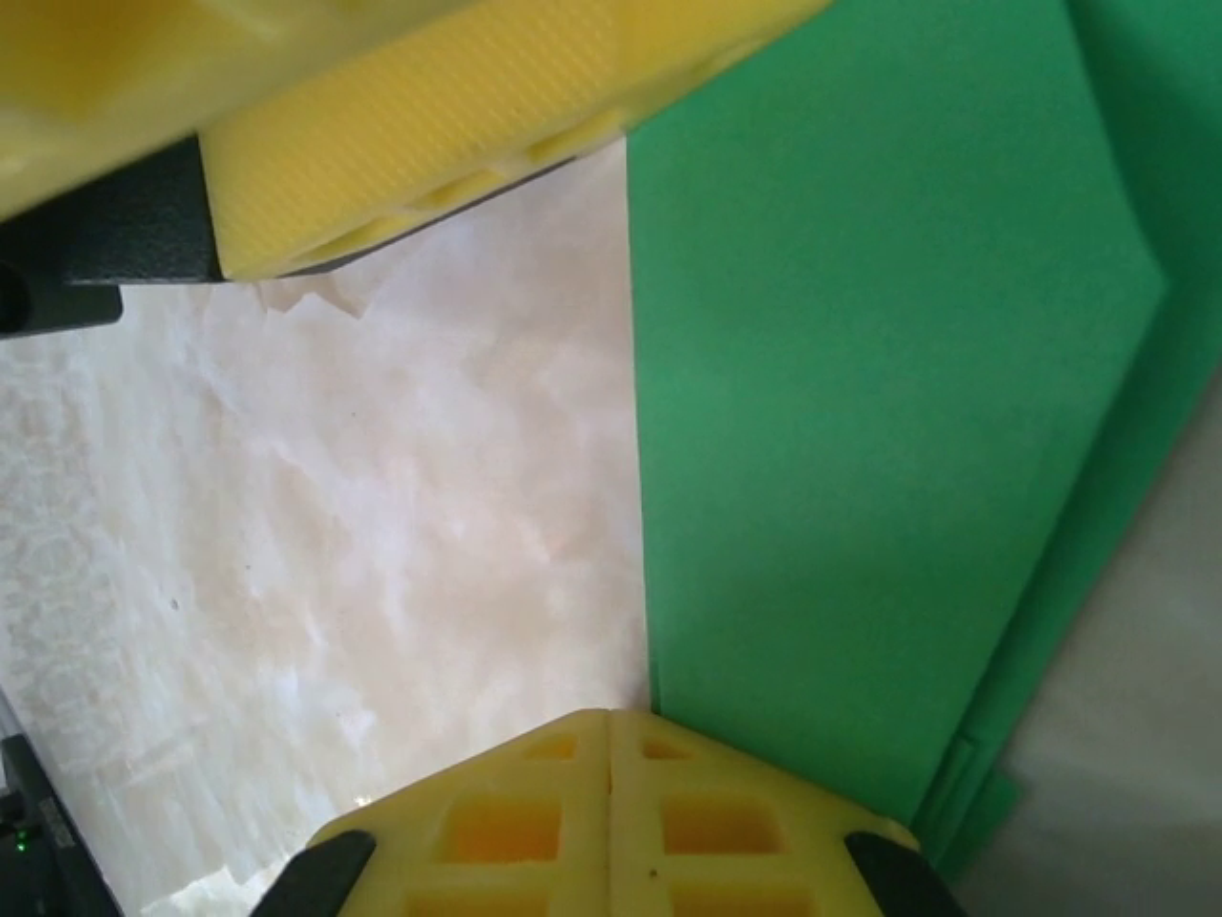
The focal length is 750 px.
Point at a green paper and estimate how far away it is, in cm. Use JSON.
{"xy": [898, 281], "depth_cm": 6.2}
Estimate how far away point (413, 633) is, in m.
0.125
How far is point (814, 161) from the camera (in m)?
0.065
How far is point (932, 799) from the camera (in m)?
0.068
